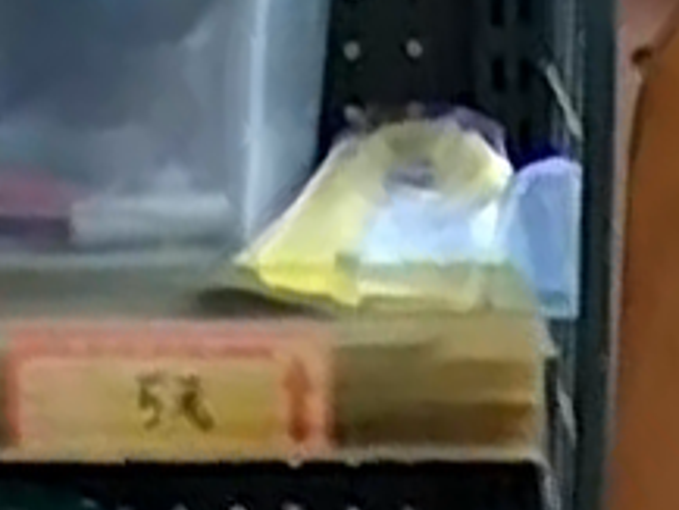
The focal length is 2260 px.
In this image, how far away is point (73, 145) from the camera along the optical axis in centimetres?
88.6

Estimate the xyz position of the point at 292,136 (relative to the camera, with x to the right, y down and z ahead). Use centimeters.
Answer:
(-1.7, -4.2, 80.7)

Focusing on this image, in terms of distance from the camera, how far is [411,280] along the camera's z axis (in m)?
0.70

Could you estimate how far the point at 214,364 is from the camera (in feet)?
2.20

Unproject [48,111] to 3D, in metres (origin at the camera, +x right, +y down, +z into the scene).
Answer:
(-0.114, -0.057, 0.887)

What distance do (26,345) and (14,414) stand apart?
0.079 ft

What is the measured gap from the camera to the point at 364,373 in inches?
26.57

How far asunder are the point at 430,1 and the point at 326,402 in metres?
0.30

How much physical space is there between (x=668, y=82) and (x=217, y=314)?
0.936ft

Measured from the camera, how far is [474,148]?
853mm

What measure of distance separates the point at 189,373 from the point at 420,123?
253 millimetres

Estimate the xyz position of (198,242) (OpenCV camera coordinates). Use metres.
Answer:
(-0.048, -0.004, 0.770)

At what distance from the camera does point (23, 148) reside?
2.856 feet

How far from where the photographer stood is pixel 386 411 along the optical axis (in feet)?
2.23

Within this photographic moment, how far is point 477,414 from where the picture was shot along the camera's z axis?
692 millimetres

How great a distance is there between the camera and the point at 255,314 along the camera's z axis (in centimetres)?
68.8

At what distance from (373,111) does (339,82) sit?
0.71 inches

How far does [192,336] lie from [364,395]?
0.06 m

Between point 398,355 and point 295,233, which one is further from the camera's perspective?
point 295,233
